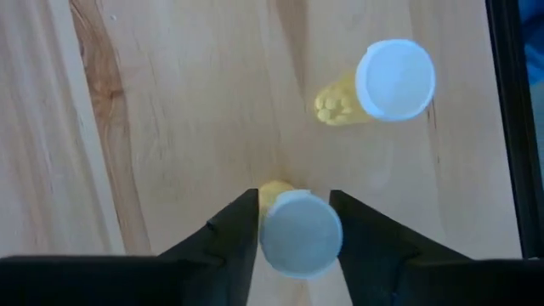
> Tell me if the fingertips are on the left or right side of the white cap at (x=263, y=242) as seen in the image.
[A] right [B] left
A
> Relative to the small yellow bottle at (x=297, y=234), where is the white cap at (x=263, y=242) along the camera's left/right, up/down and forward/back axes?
1.0 centimetres left, 0.3 centimetres down, 0.1 centimetres forward.
